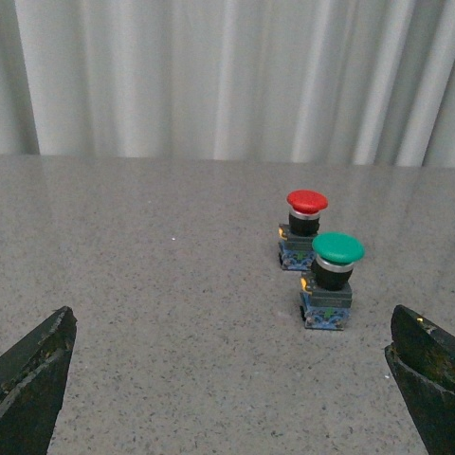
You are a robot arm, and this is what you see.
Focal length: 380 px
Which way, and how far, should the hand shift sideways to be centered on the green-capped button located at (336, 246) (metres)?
Probably 0.094 m to the right.
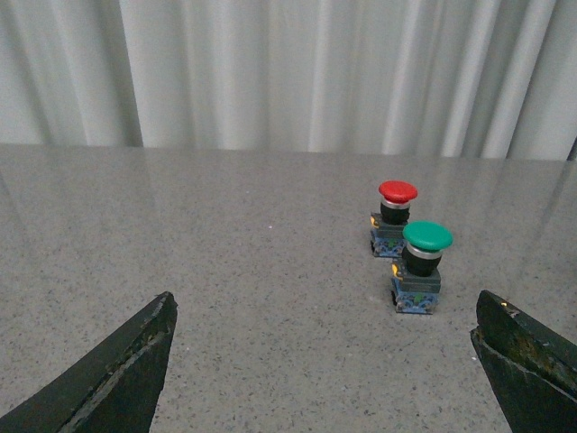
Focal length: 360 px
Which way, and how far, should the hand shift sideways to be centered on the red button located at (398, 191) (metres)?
Probably 0.098 m to the right.
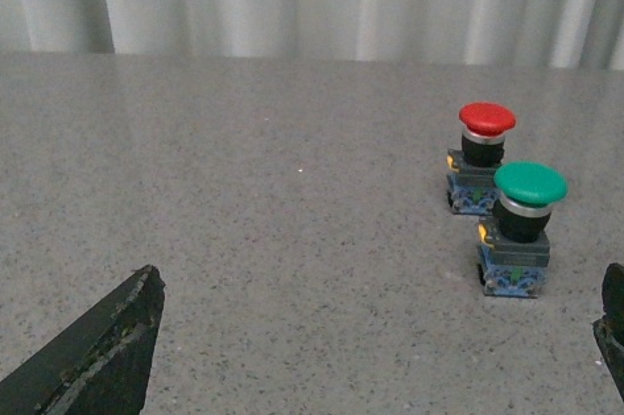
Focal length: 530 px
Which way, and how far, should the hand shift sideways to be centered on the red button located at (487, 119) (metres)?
Probably 0.099 m to the right.
